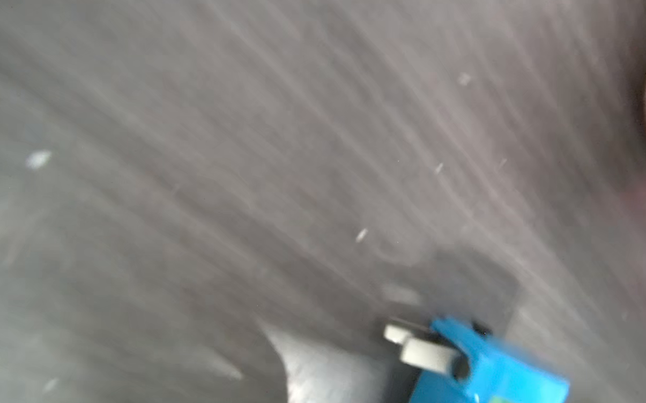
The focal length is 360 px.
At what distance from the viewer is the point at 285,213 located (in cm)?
8.5

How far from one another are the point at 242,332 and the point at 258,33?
0.063 m

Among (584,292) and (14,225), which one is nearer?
(14,225)

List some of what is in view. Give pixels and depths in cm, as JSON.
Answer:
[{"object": "white plug", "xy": [420, 354], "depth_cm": 8.9}]

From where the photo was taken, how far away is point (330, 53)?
8.1 cm

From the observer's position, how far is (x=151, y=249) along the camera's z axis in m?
0.078

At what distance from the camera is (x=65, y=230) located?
72 mm

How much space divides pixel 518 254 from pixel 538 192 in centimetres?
1.9

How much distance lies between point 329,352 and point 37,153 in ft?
0.251

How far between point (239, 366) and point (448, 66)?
8.8 cm

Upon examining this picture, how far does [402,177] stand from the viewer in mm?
93

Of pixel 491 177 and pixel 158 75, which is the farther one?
pixel 491 177

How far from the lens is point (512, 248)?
0.111 m

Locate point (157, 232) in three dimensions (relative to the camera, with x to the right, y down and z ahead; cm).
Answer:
(-3.4, 0.6, 7.7)

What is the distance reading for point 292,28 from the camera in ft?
0.254

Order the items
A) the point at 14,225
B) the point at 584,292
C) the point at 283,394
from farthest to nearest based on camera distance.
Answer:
1. the point at 584,292
2. the point at 283,394
3. the point at 14,225

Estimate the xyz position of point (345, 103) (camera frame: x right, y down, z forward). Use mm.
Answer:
(6, -21, 84)

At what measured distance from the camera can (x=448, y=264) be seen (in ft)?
0.340
